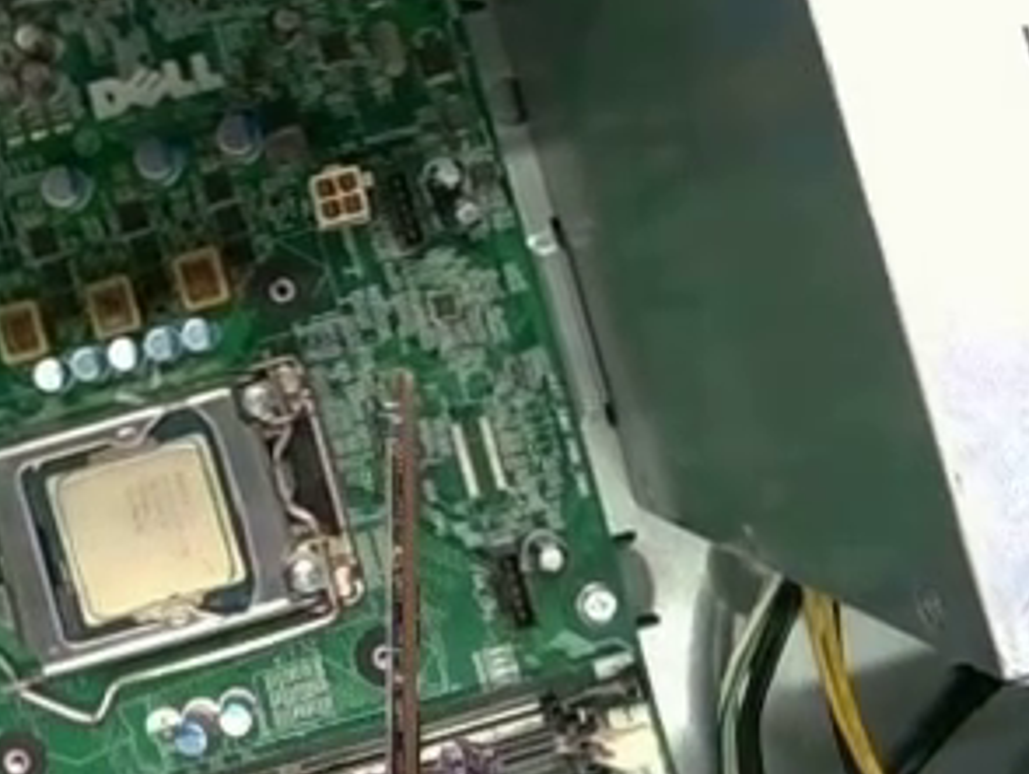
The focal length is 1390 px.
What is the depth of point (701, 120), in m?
0.180
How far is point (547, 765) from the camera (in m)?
0.270
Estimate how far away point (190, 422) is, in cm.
27.2
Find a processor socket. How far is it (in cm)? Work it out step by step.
Location: (169, 523)
Opposite edges: (1, 572), (334, 476)
Size in pixels = √((334 − 1)² + (572 − 476)²) = 347 px
True size ≈ 6.8 cm
Depth = focal length × true size / size in pixels = 1390 × 6.8 / 347 = 27.2 cm
